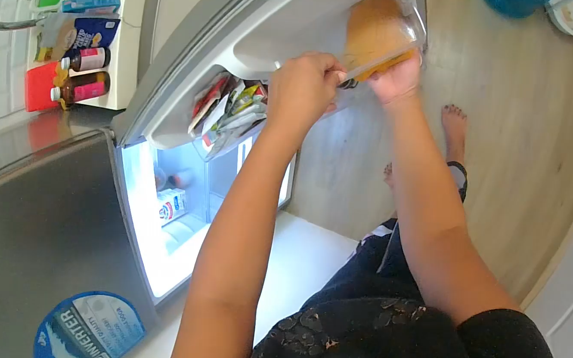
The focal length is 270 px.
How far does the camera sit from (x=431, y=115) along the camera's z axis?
90.4 centimetres

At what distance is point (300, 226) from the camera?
1308 mm

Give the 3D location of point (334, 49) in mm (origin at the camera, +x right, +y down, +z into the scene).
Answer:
(69, -197, 360)

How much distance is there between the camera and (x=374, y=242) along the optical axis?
730mm

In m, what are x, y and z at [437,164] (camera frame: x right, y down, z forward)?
(0.190, -0.022, 0.297)

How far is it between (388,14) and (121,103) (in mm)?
452

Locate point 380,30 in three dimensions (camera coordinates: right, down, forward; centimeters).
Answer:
(12.8, -21.6, 31.6)

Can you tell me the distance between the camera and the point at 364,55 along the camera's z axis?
1.118 ft

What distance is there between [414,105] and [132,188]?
0.699 metres

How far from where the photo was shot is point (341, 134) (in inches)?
45.52

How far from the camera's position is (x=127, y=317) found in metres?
0.470

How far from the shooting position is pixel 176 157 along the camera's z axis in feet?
3.672

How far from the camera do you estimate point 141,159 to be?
64.6 centimetres

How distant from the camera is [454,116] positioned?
850mm
